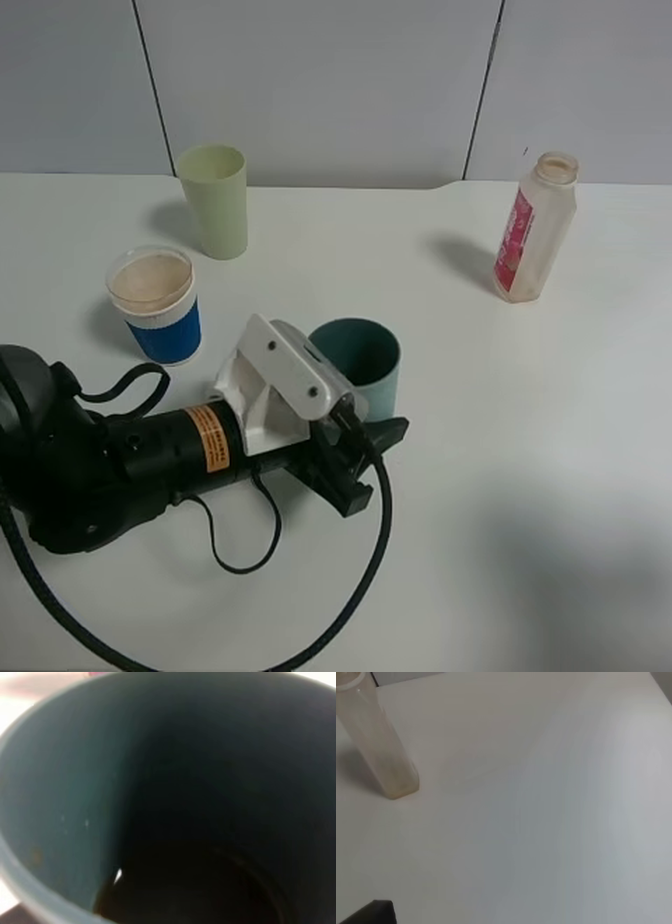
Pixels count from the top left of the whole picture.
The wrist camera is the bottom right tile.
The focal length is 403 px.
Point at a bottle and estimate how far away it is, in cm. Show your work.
Position in the image: (379, 745)
Opposite edges: (353, 742), (391, 724)
Span in pixels = sqrt((391 - 353)^2 + (742 - 724)^2) = 42 px
True span ≈ 4.2 cm
Depth = focal length * true span / span in pixels = 403 * 4.2 / 42 = 40.3 cm
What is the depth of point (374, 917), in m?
0.104
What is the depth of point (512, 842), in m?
0.426
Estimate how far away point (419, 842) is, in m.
0.436
